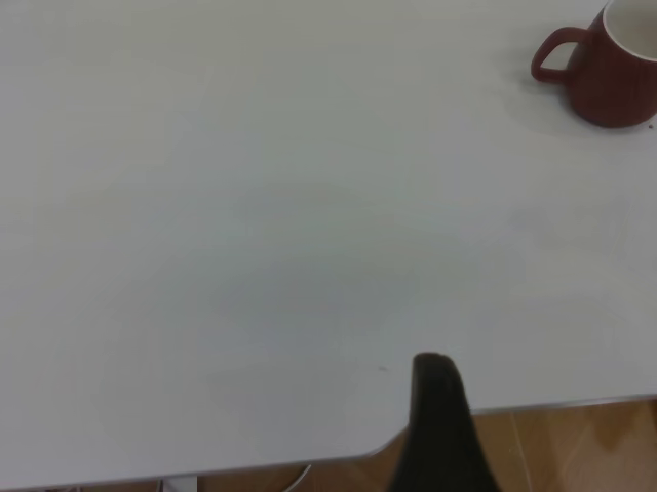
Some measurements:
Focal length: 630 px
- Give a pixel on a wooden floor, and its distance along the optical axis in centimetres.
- (575,451), 137 cm
